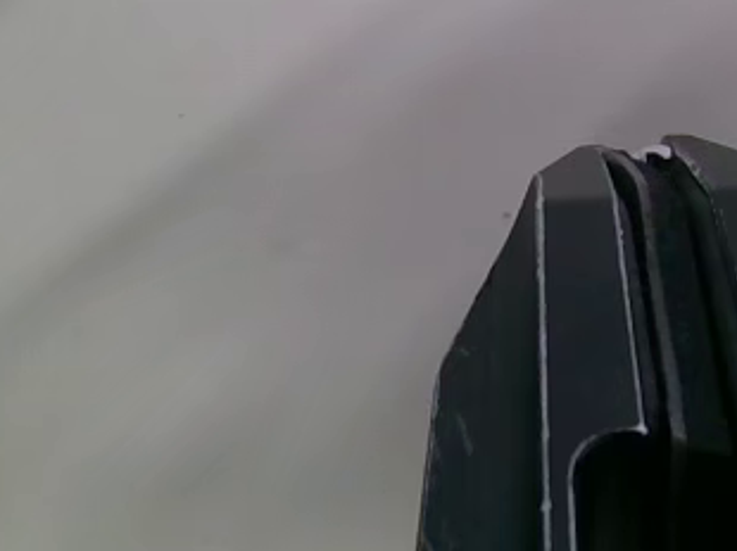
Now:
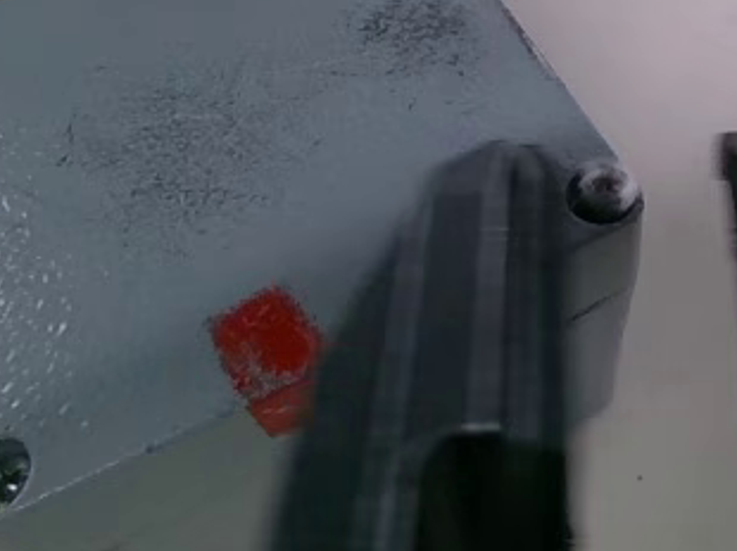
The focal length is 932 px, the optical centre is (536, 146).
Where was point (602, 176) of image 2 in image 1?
moved
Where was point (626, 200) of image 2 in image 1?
moved
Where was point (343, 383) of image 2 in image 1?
on the gripper
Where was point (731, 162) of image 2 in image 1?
on the gripper
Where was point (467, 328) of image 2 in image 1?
on the gripper
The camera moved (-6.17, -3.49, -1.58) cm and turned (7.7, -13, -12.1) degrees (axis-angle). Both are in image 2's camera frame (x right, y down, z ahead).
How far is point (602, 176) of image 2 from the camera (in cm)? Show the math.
Match in image 1: it moved, so can't triangulate
Estimated depth: about 10.1 cm
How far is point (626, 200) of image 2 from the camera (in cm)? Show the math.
Match in image 1: it moved, so can't triangulate
Estimated depth: about 9.9 cm
